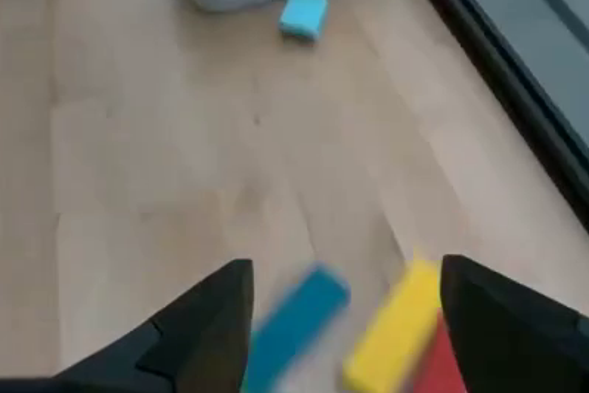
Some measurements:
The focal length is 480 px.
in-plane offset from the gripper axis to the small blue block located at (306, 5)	1 centimeter left, 6 centimeters up
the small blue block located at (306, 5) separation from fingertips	31 centimeters
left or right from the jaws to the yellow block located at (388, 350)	right
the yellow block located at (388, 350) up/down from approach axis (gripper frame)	9 centimeters down
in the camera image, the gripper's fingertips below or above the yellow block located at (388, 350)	above
